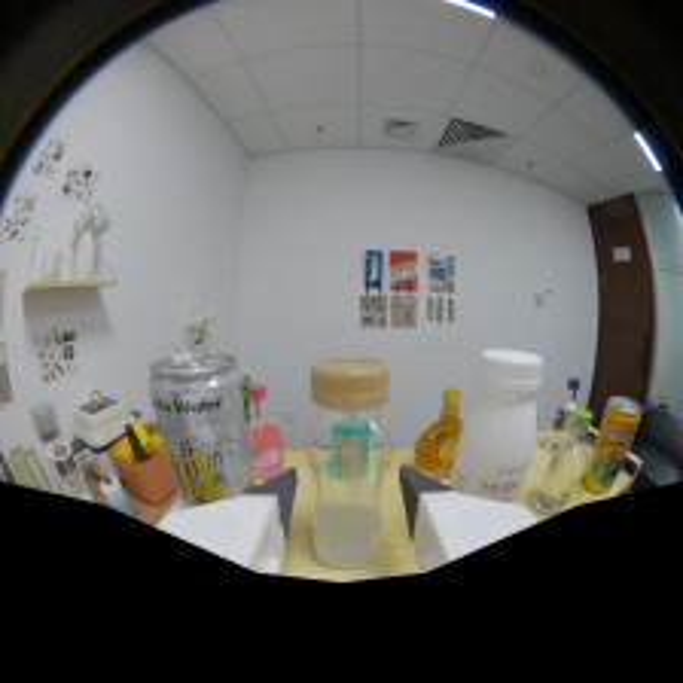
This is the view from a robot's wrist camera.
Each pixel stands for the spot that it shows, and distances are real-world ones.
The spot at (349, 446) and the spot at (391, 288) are 1.861 m apart.
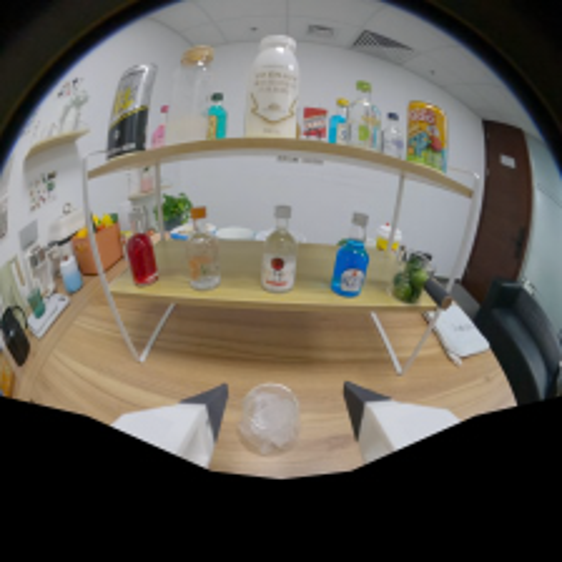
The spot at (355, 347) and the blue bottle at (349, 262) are 0.229 m apart.
